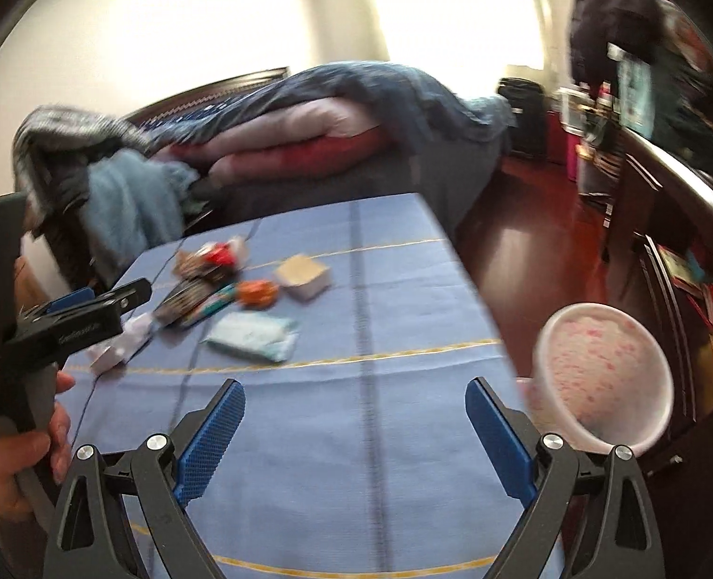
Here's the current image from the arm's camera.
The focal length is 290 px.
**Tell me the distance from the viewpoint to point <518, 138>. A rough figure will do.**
1977 millimeters.

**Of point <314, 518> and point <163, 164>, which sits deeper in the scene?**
Point <163, 164>.

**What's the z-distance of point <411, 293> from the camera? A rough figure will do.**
267 millimeters.

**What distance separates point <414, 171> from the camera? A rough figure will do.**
546 millimeters.

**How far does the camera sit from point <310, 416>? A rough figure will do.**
186 millimeters.

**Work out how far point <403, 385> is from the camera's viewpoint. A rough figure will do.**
195 millimeters.

